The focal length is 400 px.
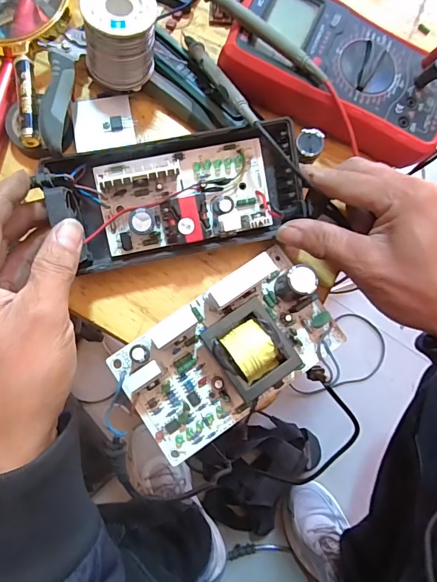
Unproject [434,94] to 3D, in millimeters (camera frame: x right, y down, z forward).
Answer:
(166, -154, 320)

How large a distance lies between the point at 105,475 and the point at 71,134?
0.677m

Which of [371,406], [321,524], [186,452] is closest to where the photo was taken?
[186,452]

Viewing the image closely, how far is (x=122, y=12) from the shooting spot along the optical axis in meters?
0.266

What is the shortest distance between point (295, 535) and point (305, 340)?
0.606 m

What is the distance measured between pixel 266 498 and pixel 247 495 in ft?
0.115

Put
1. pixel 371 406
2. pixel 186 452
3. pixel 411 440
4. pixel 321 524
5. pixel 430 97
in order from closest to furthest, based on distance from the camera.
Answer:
pixel 186 452 < pixel 430 97 < pixel 411 440 < pixel 321 524 < pixel 371 406

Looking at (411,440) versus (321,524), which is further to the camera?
(321,524)

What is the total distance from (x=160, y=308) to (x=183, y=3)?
26.9 centimetres

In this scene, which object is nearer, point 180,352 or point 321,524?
point 180,352

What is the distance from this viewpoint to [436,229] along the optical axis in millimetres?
244

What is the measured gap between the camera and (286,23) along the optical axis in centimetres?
30.2

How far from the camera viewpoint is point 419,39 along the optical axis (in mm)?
371

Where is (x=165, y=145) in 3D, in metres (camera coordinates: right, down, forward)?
(-0.039, -0.104, 0.277)

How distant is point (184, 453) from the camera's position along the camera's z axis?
289 millimetres

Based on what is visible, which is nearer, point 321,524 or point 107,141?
point 107,141

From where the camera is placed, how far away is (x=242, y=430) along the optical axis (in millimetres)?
740

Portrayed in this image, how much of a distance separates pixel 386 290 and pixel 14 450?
0.231 metres

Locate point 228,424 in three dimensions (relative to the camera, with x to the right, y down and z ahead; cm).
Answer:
(0.5, 9.5, 29.4)

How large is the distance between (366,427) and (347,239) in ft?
2.262

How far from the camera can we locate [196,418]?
0.292 metres

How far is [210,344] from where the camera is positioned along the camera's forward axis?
10.59 inches

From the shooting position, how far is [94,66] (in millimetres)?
296
